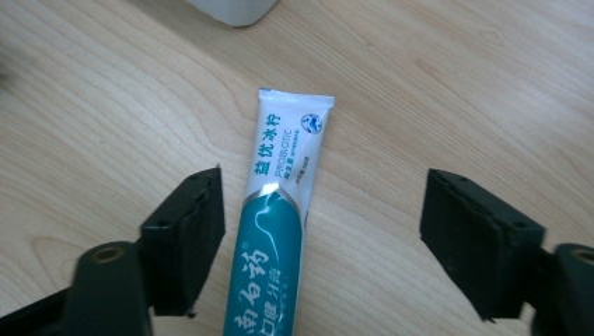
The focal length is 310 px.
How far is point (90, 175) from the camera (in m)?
0.167
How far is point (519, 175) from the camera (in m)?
0.200
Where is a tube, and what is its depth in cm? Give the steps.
Position in the image: (293, 114)
Endpoints: (242, 210), (304, 220)
Span in the image = √((304 - 242)² + (220 - 210)²) = 63 px
True span ≈ 3.4 cm
Depth = focal length × true span / span in the image = 310 × 3.4 / 63 = 16.7 cm
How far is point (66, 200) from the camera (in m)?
0.161
